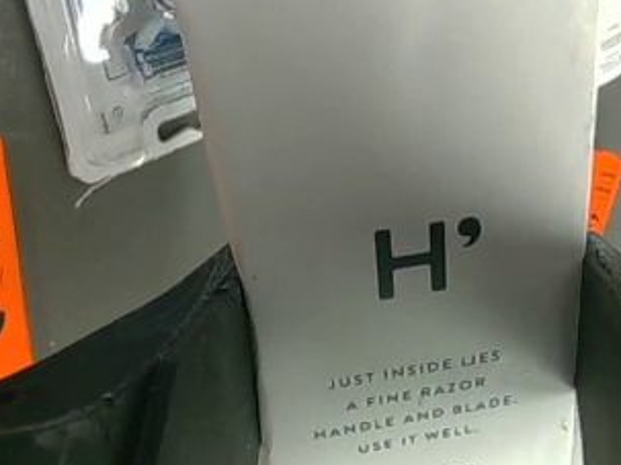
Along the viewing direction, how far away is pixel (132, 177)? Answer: 29.2 cm
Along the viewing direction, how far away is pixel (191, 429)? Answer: 9.7 cm
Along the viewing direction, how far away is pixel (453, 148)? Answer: 10.7 cm
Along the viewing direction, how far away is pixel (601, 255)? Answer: 12.1 cm
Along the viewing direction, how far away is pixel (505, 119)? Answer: 10.5 cm
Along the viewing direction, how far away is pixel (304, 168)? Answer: 10.8 cm
